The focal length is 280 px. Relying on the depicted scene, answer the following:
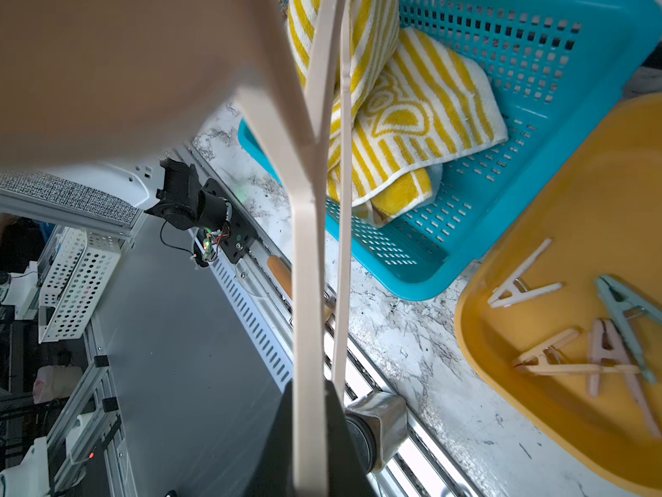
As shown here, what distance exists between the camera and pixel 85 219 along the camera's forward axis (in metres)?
0.638

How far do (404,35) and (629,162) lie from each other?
0.808 feet

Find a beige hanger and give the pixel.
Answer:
[305, 300]

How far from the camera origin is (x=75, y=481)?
61.9 cm

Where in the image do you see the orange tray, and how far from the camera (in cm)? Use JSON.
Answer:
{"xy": [610, 171], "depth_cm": 27.5}

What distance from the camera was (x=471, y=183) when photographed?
1.095 ft

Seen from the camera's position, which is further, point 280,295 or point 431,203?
point 280,295

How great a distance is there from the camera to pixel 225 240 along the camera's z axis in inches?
19.93

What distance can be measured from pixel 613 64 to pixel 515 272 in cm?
16.5

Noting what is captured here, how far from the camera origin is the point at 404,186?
1.019ft

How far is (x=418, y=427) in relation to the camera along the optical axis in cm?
31.1

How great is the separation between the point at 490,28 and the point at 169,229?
0.662 metres

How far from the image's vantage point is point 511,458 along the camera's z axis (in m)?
0.272

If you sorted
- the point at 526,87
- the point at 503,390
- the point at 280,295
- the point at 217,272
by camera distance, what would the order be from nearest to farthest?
1. the point at 503,390
2. the point at 526,87
3. the point at 280,295
4. the point at 217,272

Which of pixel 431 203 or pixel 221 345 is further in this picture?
pixel 221 345

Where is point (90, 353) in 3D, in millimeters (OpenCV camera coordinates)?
(-636, 259, 692)

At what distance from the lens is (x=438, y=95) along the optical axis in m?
0.309

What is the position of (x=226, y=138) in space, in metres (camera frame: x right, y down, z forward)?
(-0.232, -0.227, 0.592)

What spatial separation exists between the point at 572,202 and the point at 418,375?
222mm
